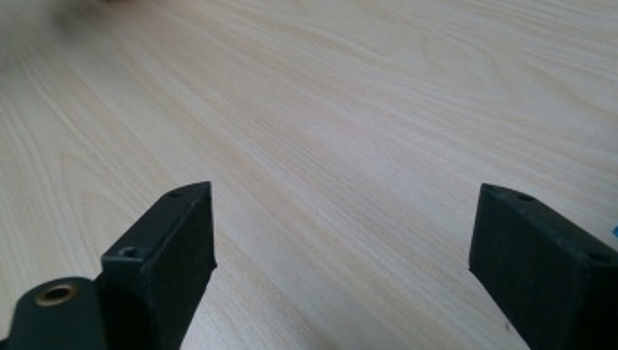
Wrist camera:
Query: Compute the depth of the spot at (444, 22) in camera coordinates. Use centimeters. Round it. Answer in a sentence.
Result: Its depth is about 21 cm.
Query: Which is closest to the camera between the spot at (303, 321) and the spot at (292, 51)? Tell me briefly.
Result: The spot at (303, 321), I think.
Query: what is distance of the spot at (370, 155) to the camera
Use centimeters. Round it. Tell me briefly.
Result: Roughly 17 cm.
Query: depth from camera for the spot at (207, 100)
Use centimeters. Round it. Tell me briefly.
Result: Maybe 22 cm.
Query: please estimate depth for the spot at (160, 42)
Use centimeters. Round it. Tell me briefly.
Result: Maybe 27 cm.
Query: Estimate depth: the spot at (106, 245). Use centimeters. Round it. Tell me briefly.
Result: 17 cm.
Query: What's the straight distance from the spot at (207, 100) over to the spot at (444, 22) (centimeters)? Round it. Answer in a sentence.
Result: The distance is about 14 cm.
